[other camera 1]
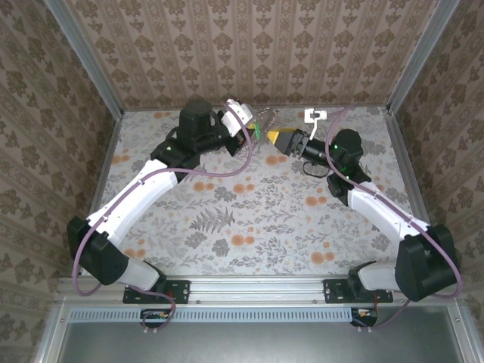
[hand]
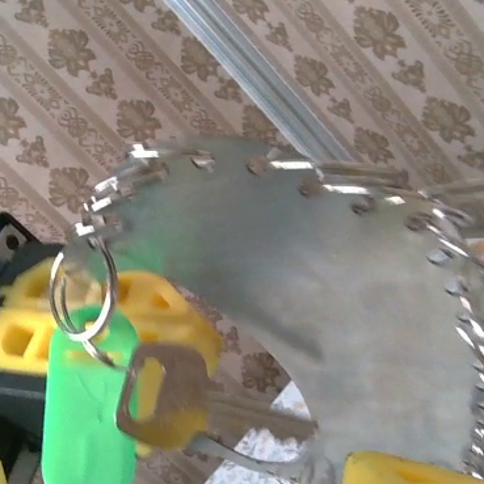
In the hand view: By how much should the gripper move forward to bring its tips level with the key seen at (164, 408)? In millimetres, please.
roughly 29 millimeters
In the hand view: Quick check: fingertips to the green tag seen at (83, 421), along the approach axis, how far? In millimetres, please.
roughly 26 millimeters
